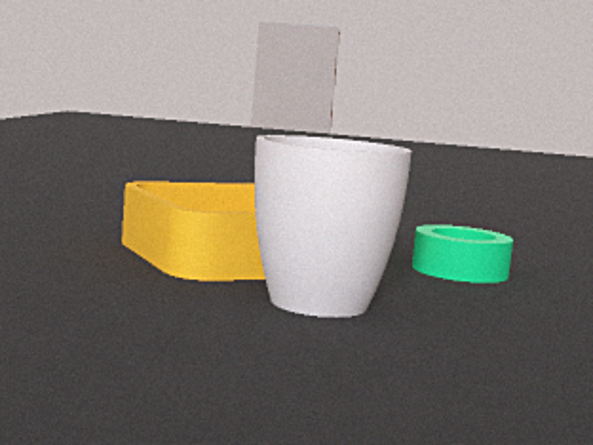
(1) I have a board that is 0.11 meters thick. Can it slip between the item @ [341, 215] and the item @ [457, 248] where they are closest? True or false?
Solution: False.
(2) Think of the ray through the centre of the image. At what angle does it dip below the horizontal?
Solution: Approx. 9°.
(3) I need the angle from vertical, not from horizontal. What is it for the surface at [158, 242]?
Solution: Approx. 0°.
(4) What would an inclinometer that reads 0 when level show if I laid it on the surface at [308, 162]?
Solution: Approx. 89°.
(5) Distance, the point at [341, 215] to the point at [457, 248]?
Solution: Approx. 0.12 meters.
